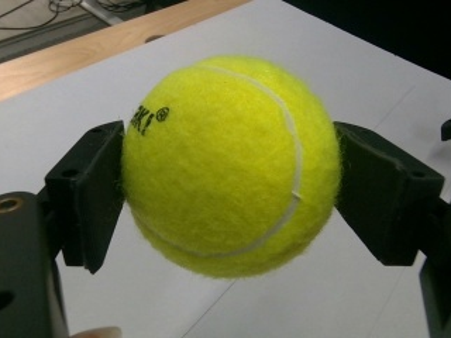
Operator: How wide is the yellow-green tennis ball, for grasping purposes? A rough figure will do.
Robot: 2 inches
